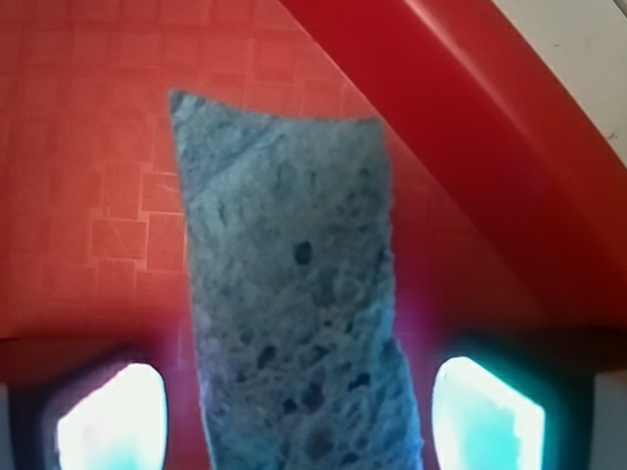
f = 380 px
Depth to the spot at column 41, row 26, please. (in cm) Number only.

6.4

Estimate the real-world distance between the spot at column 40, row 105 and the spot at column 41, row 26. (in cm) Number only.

1.6

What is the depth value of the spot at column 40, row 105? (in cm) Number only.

6.3

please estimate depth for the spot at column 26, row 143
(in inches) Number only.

2.5

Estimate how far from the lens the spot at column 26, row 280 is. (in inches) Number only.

2.5

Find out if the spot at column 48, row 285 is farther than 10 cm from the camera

No

